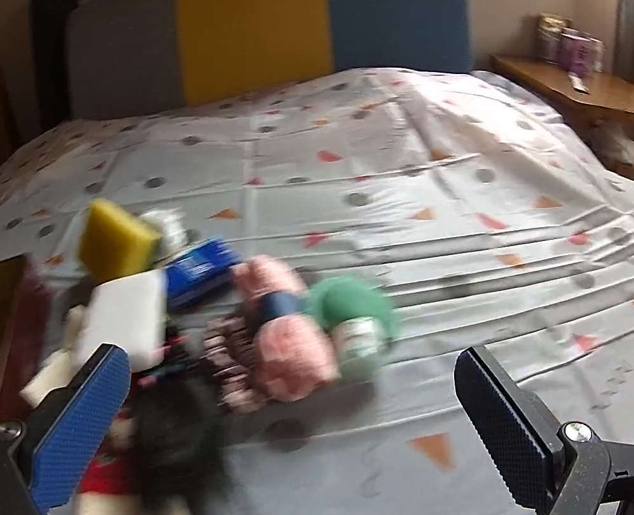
In this image, the depth of the spot at column 307, row 368 is roughly 0.239 metres.
As the crow flies, the spot at column 177, row 151 to the spot at column 129, row 143 is 0.103 metres.
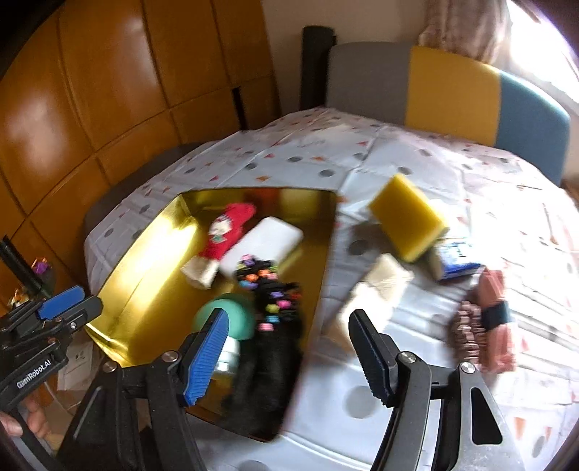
In this image, the depth of the spot at column 432, row 332 is roughly 0.187 metres.
As the crow flies, the spot at column 216, row 280 to the spot at column 305, row 276 is 0.112 metres.
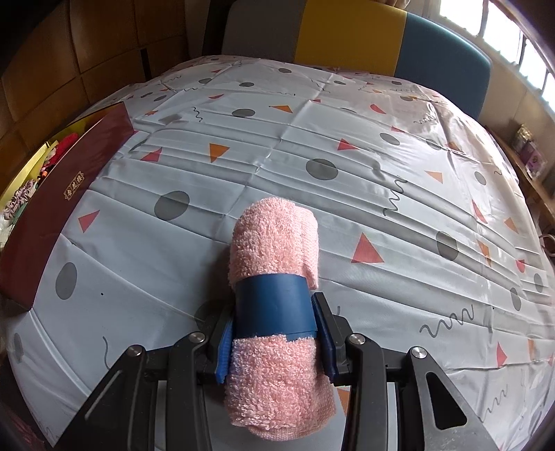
In this image, the depth of the spot at column 393, row 224 is roughly 0.157 metres.
As the crow flies, the spot at column 127, row 310 to the spot at column 169, row 325 is 0.033 metres.
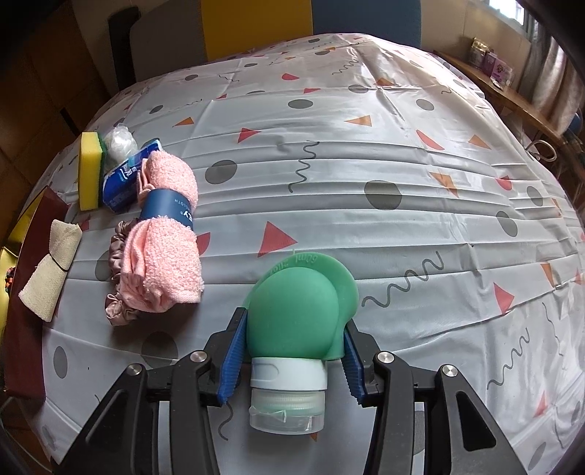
In this image, the depth of the spot at column 336, row 113 is roughly 0.217 metres.
As the crow flies, the spot at column 425, row 220 to the spot at column 173, row 236 is 0.172 metres.
